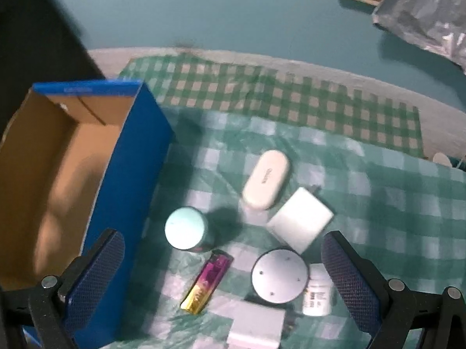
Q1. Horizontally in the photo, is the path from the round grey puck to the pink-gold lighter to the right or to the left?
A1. left

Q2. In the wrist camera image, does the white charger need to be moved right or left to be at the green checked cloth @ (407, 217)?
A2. right

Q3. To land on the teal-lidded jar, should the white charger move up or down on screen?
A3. up

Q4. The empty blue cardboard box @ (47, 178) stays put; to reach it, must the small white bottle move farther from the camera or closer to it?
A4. farther

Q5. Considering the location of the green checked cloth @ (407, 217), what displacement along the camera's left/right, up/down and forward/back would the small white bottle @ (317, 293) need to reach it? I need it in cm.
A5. right 14.5cm, up 6.2cm, forward 3.5cm

